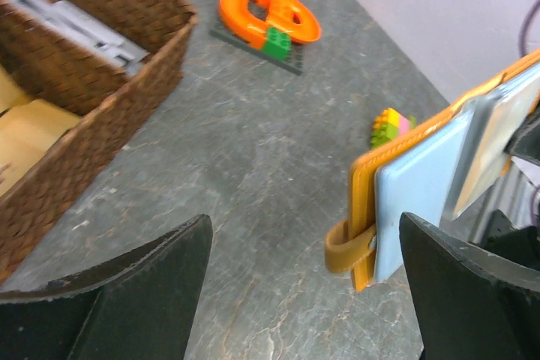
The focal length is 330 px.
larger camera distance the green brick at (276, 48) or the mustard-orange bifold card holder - The green brick
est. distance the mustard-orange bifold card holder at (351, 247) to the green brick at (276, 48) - 33.1 cm
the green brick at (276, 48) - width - 3.0 cm
